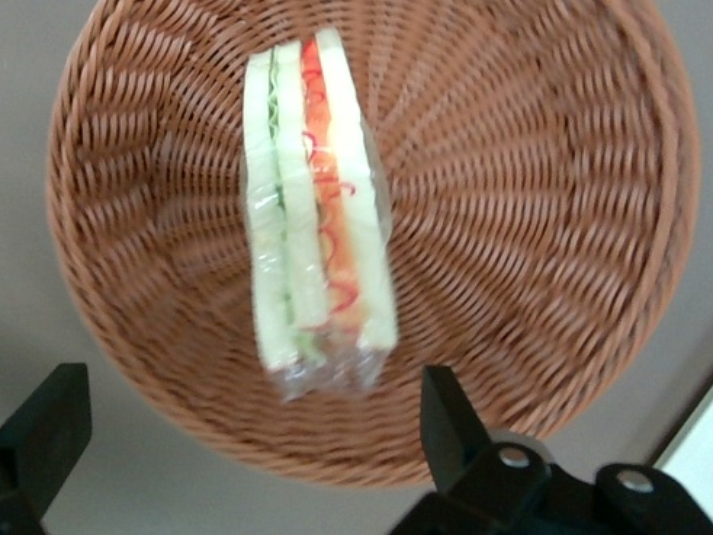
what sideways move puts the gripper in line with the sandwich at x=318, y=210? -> Right 1.9 cm.
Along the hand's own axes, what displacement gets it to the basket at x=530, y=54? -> Right 12.5 cm / up 10.0 cm / forward 12.8 cm.
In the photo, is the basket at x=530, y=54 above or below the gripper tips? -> Above.
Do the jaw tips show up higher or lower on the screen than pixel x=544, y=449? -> Higher.
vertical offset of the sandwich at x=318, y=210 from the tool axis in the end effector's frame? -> Up 3.8 cm.
